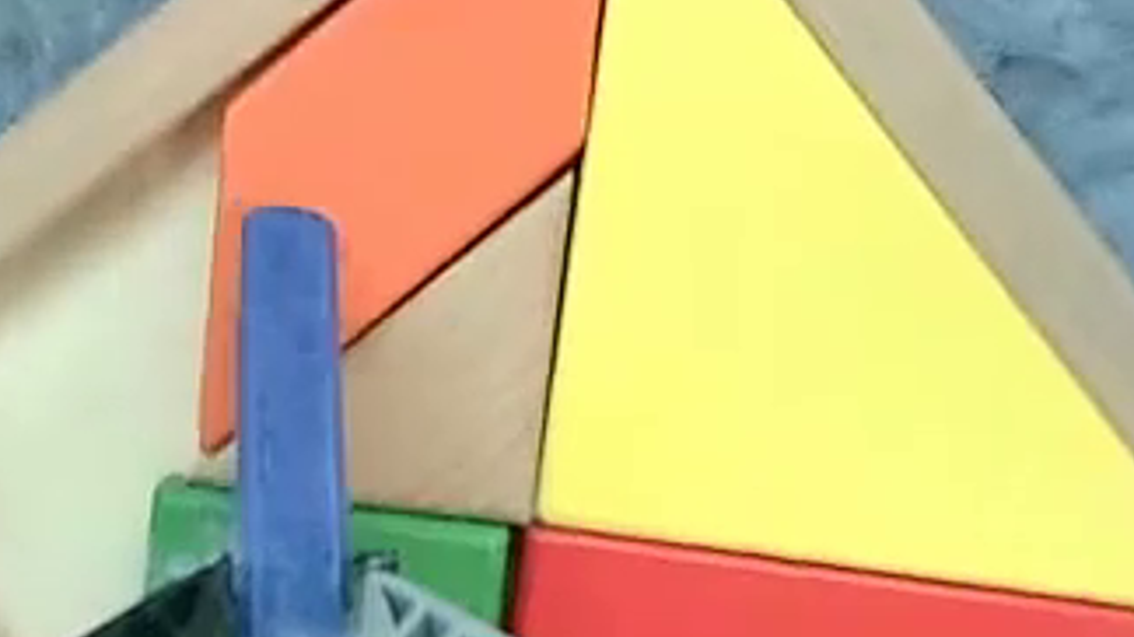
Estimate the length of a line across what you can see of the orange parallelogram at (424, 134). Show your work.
Physical size: about 2.7 cm
Edges: (323, 14), (499, 223)
Apparent size = sqrt((499 - 323)^2 + (223 - 14)^2) = 273 px
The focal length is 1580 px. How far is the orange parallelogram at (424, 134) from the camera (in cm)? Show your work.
Distance from the camera = focal length * physical size / apparent size = 1580 * 2.7 / 273 = 15.6 cm
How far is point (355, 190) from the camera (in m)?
0.156
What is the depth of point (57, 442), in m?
0.166
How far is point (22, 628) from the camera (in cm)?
16.8
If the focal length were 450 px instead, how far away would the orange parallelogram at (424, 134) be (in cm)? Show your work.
Distance from the camera = focal length * physical size / apparent size = 450 * 2.7 / 273 = 4.5 cm
